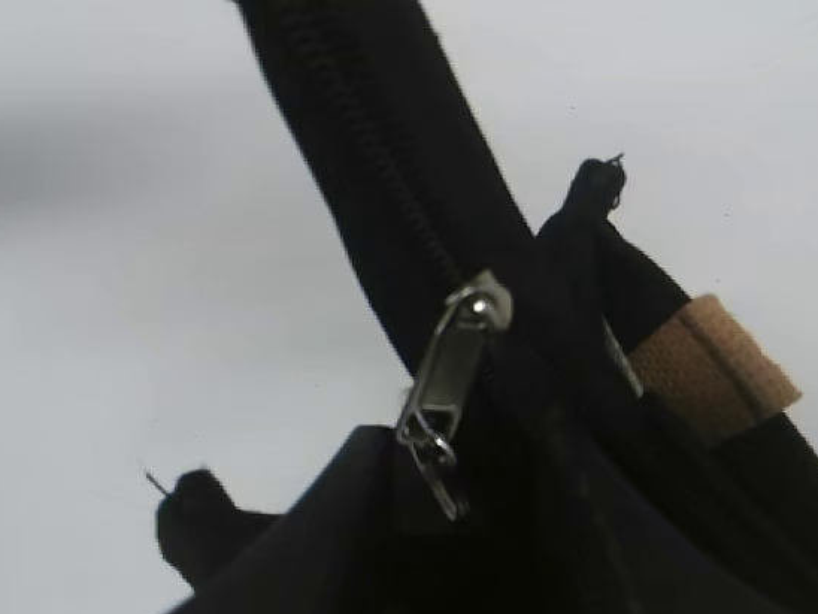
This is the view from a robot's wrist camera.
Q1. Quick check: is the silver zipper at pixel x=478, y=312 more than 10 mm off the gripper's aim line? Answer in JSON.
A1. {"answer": true}

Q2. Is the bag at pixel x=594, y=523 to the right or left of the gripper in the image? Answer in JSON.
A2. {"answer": "right"}

